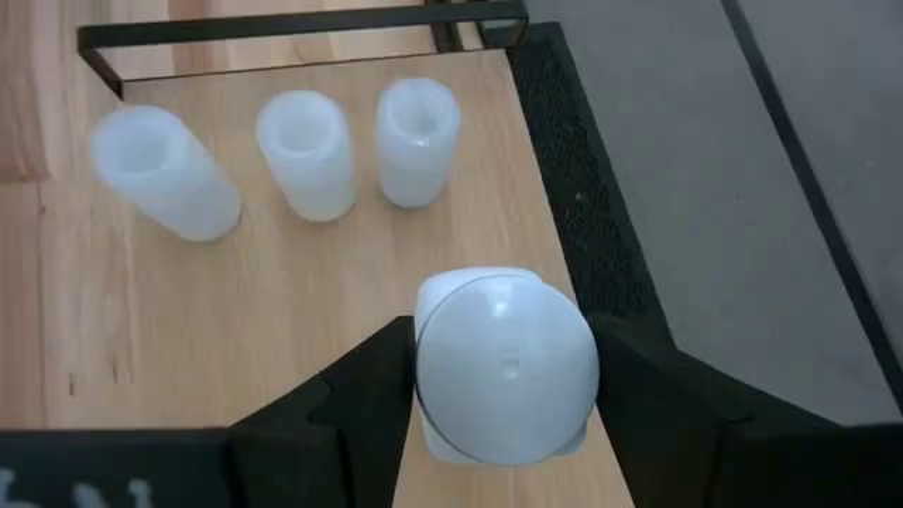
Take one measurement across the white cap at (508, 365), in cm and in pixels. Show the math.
Real size ≈ 3.6 cm
Edges: (416, 368), (597, 364)
Size in pixels = sqrt((597 - 416)^2 + (368 - 364)^2) = 181 px
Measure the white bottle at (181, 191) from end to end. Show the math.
Real size ≈ 6.4 cm
Edges: (106, 116), (224, 234)
Size in pixels = sqrt((224 - 106)^2 + (234 - 116)^2) = 167 px
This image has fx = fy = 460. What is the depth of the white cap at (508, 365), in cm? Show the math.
Distance = focal length * real size / size in pixels = 460 * 3.6 / 181 = 9.1 cm
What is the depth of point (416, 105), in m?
0.175
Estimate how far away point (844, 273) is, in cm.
103.9
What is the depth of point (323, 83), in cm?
23.6
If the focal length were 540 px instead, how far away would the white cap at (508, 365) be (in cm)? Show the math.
Distance = focal length * real size / size in pixels = 540 * 3.6 / 181 = 10.7 cm
